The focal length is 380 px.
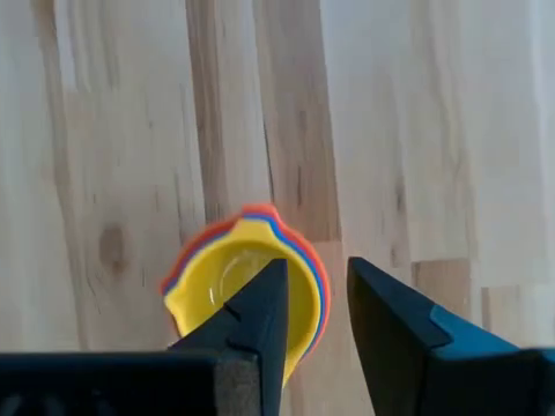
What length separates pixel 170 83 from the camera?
0.25 m

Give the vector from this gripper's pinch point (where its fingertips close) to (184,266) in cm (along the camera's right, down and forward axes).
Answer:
(-6.0, 1.0, 8.0)

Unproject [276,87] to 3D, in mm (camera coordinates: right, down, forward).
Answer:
(0, -80, 247)

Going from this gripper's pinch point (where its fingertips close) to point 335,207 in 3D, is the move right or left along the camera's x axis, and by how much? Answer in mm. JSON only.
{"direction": "right", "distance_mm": 26}

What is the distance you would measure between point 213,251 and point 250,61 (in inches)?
5.24

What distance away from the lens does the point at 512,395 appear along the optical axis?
0.130 feet

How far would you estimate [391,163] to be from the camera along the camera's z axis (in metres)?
0.24

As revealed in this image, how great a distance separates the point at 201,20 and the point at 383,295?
9.19 inches

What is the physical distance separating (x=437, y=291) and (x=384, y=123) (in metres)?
0.12

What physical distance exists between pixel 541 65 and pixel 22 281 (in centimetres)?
37.5

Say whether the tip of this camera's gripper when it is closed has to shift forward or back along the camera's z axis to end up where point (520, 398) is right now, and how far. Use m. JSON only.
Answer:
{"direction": "back", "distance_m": 0.070}

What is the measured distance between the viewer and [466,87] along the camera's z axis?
0.24 m

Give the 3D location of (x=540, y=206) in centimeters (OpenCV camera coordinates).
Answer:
(17.3, -0.1, 24.0)

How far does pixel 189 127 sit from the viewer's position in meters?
0.25

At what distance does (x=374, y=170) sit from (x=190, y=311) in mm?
143

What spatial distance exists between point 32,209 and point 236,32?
0.18 metres

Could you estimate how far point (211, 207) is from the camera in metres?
0.25

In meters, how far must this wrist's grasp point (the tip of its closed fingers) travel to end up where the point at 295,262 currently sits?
0.08

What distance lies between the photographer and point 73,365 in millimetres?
34

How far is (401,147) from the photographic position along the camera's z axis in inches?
9.59

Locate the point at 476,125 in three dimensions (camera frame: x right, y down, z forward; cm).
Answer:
(13.1, -5.4, 24.1)

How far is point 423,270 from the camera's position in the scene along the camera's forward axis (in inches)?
9.62
